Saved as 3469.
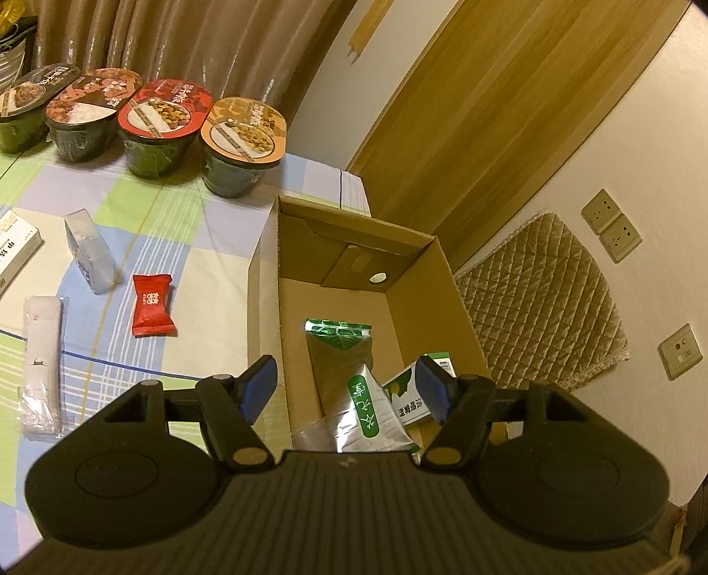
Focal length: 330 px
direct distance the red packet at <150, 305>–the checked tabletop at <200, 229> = 144 mm
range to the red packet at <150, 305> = 299 mm
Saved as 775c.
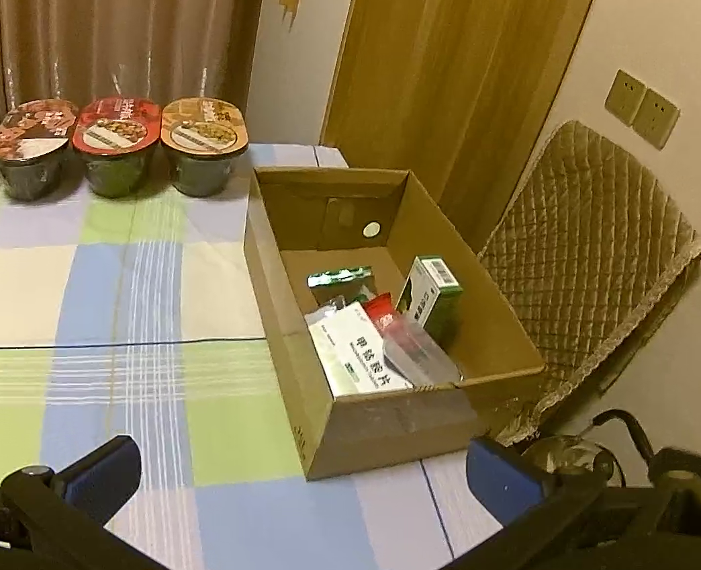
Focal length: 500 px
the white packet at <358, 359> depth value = 458 mm
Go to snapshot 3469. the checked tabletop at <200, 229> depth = 406 mm
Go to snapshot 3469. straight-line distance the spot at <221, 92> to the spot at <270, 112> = 931 mm
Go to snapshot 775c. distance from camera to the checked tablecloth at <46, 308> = 501 mm
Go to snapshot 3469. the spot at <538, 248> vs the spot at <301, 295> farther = the spot at <538, 248>
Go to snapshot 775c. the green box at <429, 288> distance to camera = 508 mm
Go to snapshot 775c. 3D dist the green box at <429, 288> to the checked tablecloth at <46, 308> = 427 mm
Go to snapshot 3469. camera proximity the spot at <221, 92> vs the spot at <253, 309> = the spot at <253, 309>
